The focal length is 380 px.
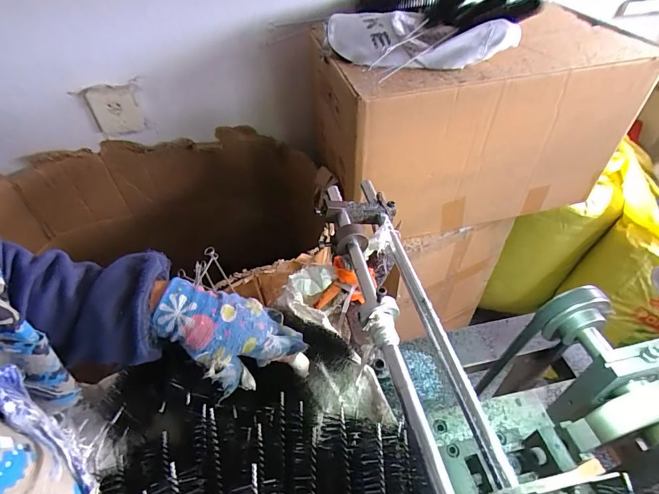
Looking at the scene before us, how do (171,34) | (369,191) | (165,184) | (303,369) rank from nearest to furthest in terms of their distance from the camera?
(303,369), (369,191), (171,34), (165,184)

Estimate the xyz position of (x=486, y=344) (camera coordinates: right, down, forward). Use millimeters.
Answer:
(194, 120, 462)

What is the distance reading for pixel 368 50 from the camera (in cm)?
60.2

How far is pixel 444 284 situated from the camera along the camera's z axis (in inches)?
35.38

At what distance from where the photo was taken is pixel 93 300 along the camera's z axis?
310 mm

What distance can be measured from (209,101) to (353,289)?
0.597 meters

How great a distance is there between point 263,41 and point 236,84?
0.358 feet

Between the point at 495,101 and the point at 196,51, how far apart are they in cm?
58.2

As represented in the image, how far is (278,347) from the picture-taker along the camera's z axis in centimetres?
35.8

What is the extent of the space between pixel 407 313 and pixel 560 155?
449mm

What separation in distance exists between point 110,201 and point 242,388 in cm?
79.1

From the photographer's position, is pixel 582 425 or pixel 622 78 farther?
pixel 622 78

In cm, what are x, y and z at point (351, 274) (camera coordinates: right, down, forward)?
(2.8, 3.4, 46.5)

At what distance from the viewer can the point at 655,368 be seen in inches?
11.52

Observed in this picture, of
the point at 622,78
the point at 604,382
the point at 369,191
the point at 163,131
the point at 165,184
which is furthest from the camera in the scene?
the point at 165,184

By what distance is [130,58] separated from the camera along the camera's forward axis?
75.4 cm

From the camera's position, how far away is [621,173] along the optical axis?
0.897 m

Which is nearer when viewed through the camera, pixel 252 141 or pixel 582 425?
pixel 582 425

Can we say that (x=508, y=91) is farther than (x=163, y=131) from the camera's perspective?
No

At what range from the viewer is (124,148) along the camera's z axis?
2.833 feet

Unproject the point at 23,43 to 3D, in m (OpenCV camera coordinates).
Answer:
(-0.580, -0.386, 0.711)

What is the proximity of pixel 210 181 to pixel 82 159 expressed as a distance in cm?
28.2

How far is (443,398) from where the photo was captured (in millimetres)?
420
